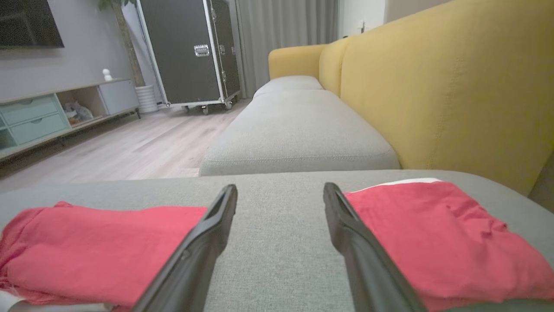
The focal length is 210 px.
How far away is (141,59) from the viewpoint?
9.962 ft

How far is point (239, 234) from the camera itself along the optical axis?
0.814 feet

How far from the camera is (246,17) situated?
3012 mm

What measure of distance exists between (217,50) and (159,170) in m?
1.664

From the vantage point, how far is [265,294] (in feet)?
0.604

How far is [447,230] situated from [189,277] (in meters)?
0.230

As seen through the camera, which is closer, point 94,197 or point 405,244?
point 405,244

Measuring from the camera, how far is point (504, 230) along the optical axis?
20.2cm

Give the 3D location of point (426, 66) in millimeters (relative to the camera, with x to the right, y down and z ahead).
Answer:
(341, -245, 477)

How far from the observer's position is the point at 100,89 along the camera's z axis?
213.0cm

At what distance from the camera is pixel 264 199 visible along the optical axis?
1.032ft

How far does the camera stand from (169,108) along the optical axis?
3172mm

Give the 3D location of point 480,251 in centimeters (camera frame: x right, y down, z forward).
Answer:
(17.3, 6.7, 17.4)

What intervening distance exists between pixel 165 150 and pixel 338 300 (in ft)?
5.679

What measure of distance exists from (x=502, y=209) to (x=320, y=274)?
0.284 metres

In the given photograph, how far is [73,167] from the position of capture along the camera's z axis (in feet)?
4.810

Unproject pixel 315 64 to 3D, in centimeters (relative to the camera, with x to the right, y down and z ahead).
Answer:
(43.6, -125.0, 243.6)

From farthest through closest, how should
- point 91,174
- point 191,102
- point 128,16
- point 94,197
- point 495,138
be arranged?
point 128,16
point 191,102
point 91,174
point 495,138
point 94,197

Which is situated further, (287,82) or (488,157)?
(287,82)

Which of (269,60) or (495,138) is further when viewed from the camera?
(269,60)

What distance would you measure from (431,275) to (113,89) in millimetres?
3015

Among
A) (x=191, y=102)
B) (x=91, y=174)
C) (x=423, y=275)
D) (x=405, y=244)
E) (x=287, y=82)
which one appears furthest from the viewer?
(x=191, y=102)

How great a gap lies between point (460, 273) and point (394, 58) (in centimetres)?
66.3
